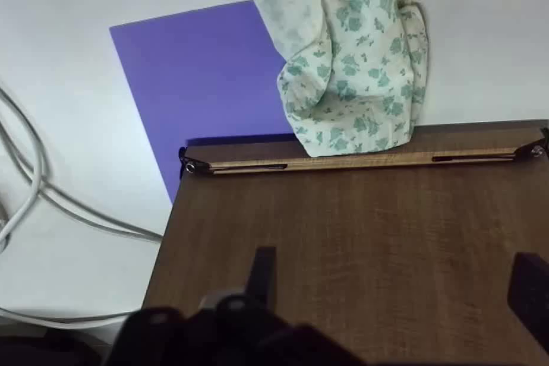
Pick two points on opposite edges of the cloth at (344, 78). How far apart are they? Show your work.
Actual size ~ 15.2 cm
Opposite edges: (277, 78), (425, 78)
Size in pixels = 425 - 277 = 148 px
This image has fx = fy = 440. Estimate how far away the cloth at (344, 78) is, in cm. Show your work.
Distance = focal length * actual size / size in pixels = 440 * 15.2 / 148 = 45.2 cm
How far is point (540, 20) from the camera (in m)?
0.428
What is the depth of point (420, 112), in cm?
48.0
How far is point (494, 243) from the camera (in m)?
0.395
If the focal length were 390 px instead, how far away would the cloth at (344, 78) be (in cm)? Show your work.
Distance = focal length * actual size / size in pixels = 390 * 15.2 / 148 = 40.1 cm
